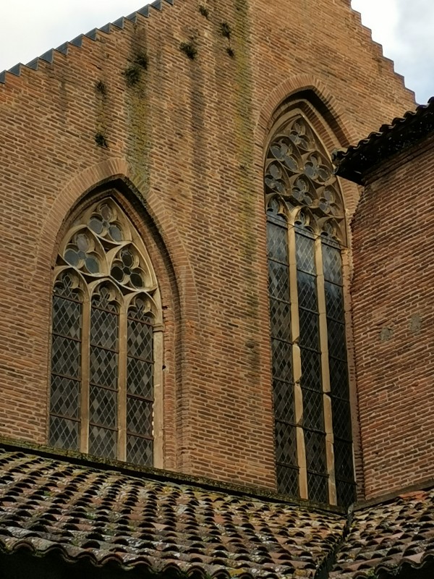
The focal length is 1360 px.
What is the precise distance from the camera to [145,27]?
712 inches

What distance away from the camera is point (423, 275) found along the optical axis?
1700cm

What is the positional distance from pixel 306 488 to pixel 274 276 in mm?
2965

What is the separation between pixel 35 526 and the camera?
11.0 m

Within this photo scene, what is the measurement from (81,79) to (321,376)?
5.16m

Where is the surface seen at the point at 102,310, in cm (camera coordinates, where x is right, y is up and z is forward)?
(-140, -25, 1666)

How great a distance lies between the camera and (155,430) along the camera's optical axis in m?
16.5

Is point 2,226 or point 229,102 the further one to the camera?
point 229,102

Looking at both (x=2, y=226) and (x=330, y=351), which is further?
(x=330, y=351)

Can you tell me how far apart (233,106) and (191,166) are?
4.73ft

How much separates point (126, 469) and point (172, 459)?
156cm

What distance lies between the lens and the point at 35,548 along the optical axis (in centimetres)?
1050

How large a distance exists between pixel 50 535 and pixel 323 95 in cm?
1095

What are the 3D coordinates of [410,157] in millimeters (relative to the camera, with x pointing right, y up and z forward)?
(2527, 1724, 17781)

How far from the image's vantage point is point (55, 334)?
16.0 metres

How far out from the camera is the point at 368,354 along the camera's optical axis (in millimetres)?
17594

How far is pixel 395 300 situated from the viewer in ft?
57.0

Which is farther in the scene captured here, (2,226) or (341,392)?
(341,392)

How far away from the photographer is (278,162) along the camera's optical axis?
19.5 metres

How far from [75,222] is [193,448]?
123 inches

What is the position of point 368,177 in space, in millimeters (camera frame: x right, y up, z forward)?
(2043, 1507, 18359)
